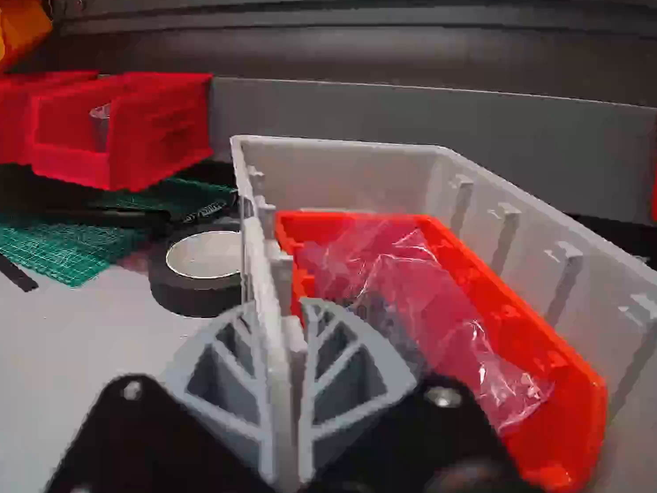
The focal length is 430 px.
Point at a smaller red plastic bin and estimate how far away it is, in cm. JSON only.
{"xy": [157, 111], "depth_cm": 34.4}
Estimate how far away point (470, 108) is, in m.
0.303
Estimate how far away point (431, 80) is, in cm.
36.9
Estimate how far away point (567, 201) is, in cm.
29.2
